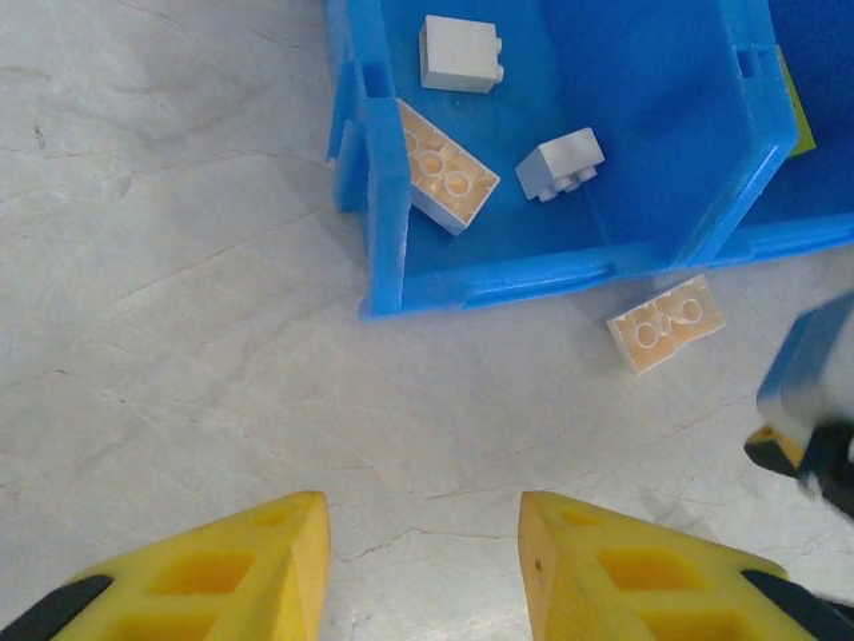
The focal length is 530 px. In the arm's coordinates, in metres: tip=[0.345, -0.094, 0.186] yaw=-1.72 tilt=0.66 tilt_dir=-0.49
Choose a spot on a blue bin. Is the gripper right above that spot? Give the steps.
Blue bin: pixel (380, 200)
Where the gripper would land: (335, 450)
Offset right in the picture ≈ 0.002 m
Offset up in the picture ≈ 0.083 m
Picture right, in the arm's axes = (cos(yaw), sin(yaw)) = (cos(-1.72), sin(-1.72)) = (-0.149, -0.989)
Picture up, in the arm's axes = (-sin(yaw), cos(yaw)) = (0.989, -0.149)
Move = offset right · picture right + offset up · picture up = 0.002 · (-0.149, -0.989) + 0.083 · (0.989, -0.149) = (0.082, -0.014) m
Target = tip + move = (0.345, -0.094) + (0.082, -0.014) = (0.427, -0.108) m
Length of the move = √(0.082² + (-0.014)²) = 0.083 m
Lined up (within 0.02 m)? 0.083 ≥ 0.02, so no
